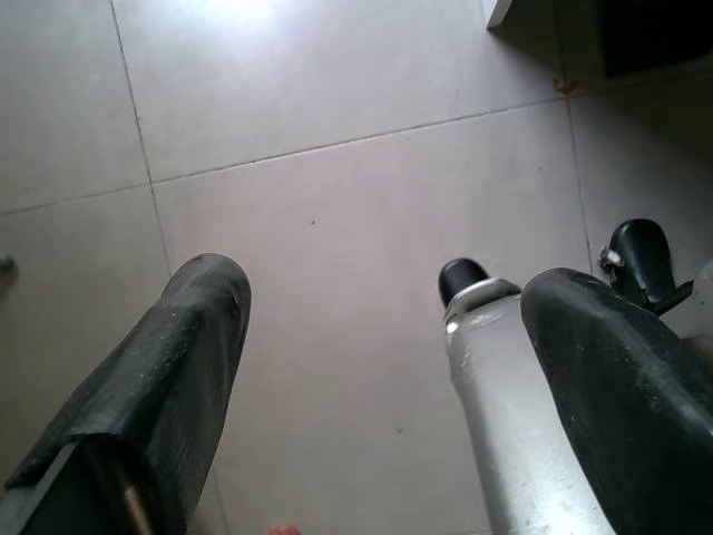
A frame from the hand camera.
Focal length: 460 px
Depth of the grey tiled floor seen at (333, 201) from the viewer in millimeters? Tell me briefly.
I'd say 639mm.
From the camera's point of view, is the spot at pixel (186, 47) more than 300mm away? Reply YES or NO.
YES
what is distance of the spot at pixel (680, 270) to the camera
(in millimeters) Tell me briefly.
That's 609mm.
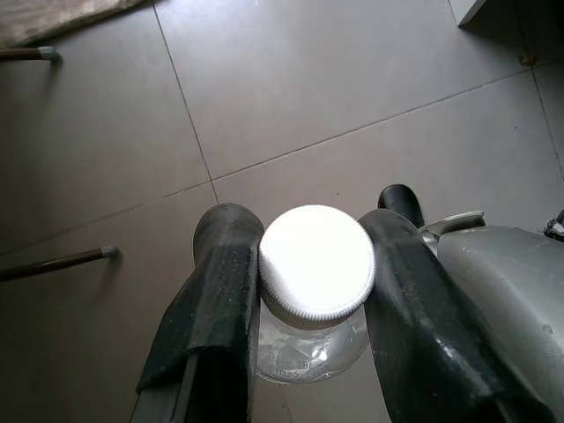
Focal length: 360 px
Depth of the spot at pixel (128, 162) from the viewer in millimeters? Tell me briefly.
I'd say 731mm.
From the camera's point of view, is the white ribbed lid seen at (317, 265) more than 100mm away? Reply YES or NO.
NO
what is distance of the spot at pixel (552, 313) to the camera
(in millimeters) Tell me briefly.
That's 162mm.
